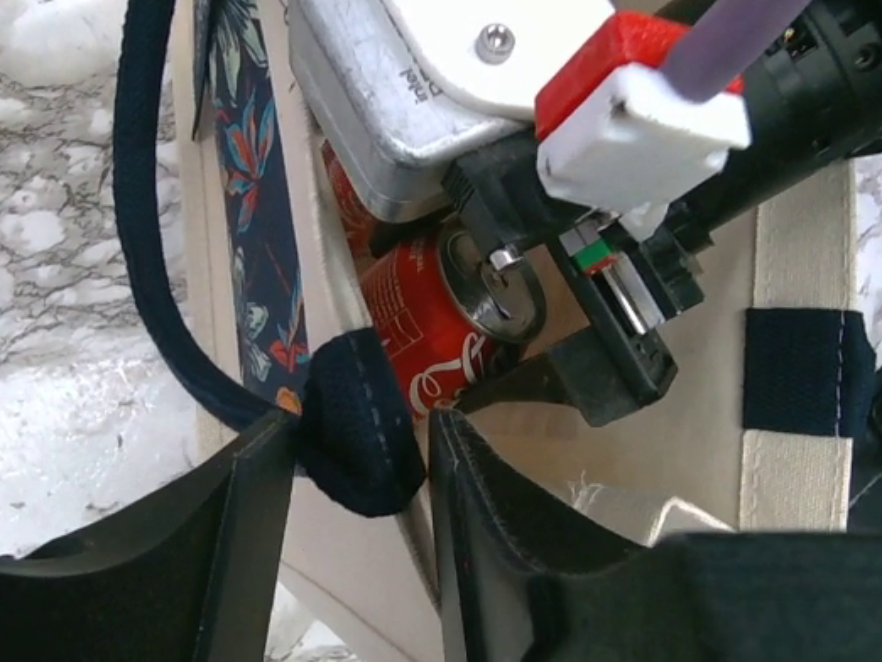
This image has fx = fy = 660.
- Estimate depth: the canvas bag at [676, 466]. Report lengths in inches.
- 8.9 in
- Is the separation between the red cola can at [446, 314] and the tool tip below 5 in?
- yes
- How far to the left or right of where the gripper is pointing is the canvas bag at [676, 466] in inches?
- 4.1 in right
